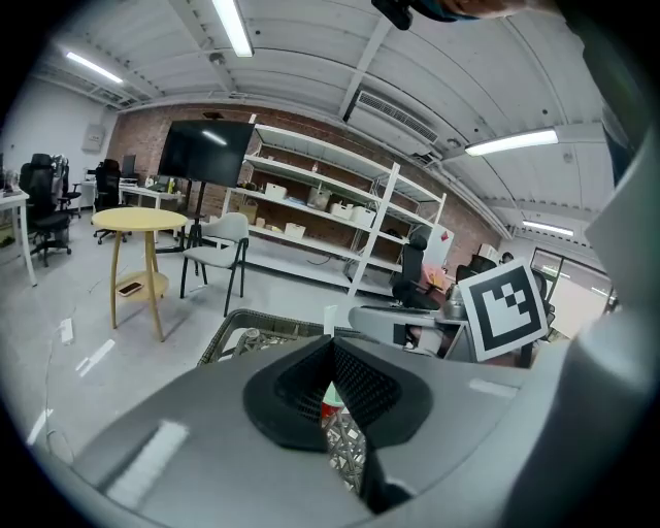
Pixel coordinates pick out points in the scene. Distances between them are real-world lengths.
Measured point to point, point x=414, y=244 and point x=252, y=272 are 219 centimeters apart.
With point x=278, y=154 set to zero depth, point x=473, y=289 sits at -206 centimeters.
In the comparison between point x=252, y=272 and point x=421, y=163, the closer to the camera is point x=252, y=272.
